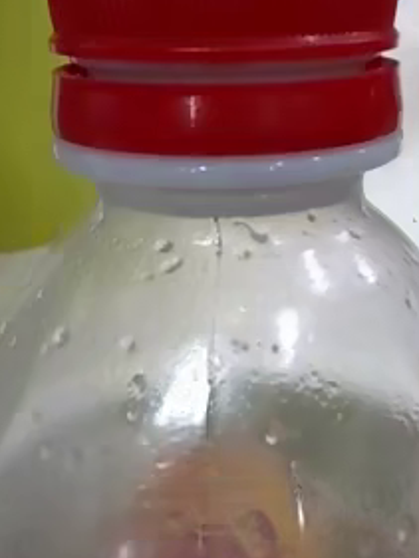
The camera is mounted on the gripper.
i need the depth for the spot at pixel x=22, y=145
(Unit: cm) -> 36.7 centimeters.
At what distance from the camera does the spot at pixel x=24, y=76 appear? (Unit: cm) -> 34.3 centimeters.
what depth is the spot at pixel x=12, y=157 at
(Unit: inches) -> 14.6 inches.
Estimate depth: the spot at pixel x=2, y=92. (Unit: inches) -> 13.6 inches.
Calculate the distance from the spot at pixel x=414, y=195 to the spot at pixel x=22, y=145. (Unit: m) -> 0.232 meters.
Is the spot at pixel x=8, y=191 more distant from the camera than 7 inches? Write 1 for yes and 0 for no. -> 1
